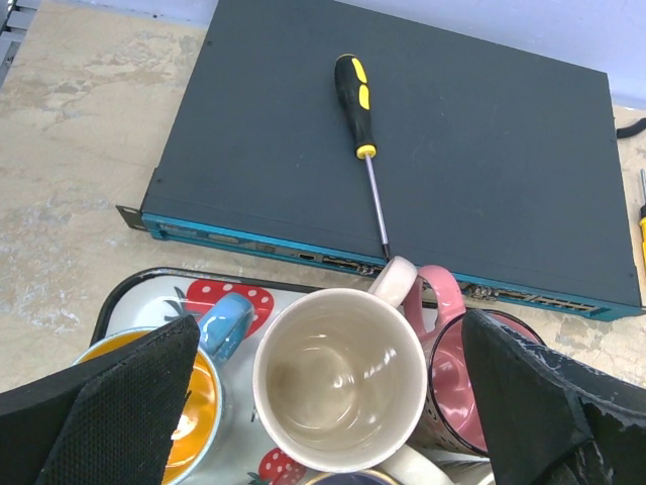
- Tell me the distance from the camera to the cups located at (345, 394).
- Roughly 13.7 inches
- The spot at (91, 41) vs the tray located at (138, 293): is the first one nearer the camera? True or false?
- False
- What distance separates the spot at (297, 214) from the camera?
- Roughly 14.3 inches
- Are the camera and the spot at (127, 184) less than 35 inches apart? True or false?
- True
